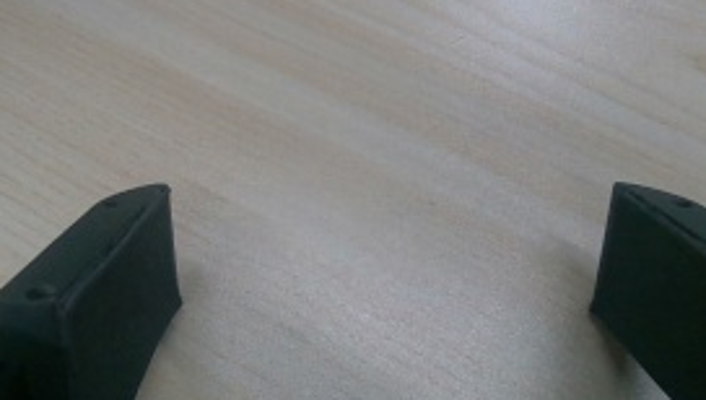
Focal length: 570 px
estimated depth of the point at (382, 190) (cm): 12
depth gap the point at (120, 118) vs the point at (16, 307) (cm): 6
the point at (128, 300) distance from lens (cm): 7
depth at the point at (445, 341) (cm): 10
